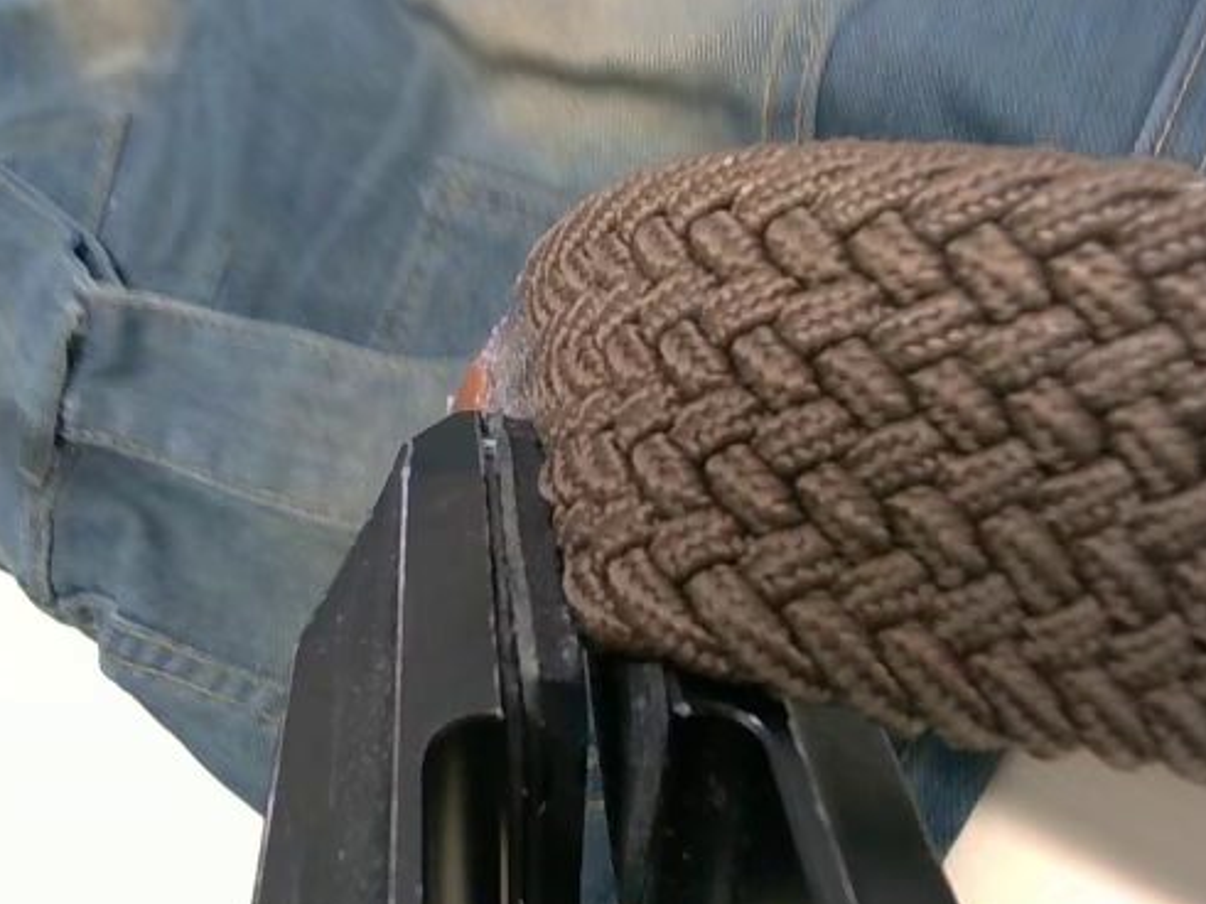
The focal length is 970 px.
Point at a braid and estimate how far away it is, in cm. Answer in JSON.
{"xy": [878, 475], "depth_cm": 5.8}
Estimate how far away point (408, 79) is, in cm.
27.7
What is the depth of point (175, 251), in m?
0.310
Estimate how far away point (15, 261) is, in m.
0.346
